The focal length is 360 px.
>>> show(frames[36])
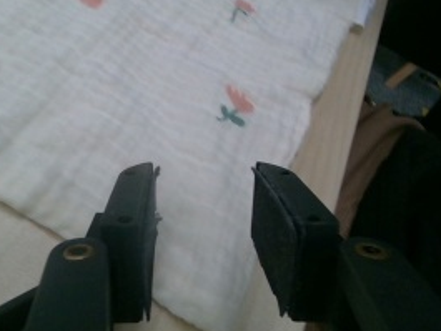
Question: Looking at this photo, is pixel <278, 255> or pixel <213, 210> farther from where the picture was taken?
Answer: pixel <213, 210>

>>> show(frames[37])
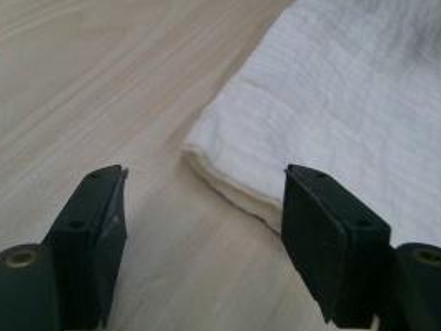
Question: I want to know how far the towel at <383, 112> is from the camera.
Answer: around 8.1 inches

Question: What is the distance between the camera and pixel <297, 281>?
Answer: around 5.4 inches

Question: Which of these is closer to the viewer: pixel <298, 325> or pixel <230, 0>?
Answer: pixel <298, 325>

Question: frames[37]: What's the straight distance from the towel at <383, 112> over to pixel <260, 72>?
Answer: around 3.0 inches

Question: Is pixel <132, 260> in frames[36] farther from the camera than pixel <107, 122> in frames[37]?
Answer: nope

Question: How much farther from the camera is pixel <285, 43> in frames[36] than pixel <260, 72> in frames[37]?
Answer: 2.4 inches

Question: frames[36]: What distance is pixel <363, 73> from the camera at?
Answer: around 9.8 inches

